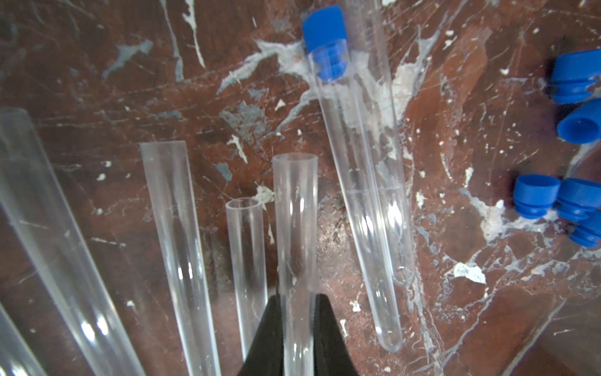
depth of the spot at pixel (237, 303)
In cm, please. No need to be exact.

11 centimeters

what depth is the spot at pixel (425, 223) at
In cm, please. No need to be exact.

12 centimeters

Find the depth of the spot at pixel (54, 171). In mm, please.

85 millimeters

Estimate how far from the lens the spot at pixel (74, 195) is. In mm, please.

88 millimeters

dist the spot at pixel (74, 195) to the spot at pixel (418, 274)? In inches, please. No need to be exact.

7 inches

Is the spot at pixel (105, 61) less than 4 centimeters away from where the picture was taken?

no

